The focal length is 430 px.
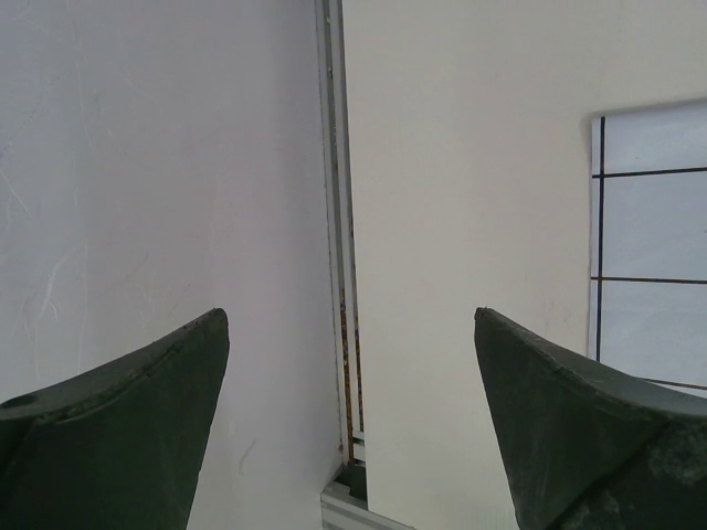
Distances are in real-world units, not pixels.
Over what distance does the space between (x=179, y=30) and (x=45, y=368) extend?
28.2cm

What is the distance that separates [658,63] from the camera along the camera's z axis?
309 mm

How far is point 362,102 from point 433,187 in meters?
0.118

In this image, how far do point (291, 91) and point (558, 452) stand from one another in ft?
1.517

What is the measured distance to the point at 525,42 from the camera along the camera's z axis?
0.353 meters

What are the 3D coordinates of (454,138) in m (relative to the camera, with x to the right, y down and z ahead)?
(0.090, -0.118, 0.397)

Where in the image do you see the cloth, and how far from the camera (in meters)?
(652,255), 0.329 meters

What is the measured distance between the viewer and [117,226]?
1.058 ft

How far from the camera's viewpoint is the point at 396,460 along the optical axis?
491 millimetres

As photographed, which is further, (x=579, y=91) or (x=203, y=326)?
(x=579, y=91)

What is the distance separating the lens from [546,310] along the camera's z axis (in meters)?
0.378

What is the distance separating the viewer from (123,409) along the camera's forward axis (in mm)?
81

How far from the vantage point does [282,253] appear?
0.476 meters

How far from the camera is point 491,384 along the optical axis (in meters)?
0.132

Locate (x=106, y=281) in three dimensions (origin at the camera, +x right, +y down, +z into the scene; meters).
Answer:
(-0.187, 0.011, 0.318)

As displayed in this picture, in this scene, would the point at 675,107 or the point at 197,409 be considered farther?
the point at 675,107

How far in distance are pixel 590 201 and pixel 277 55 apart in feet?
1.114

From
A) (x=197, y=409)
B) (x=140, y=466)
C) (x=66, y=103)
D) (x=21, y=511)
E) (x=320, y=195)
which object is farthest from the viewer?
(x=320, y=195)
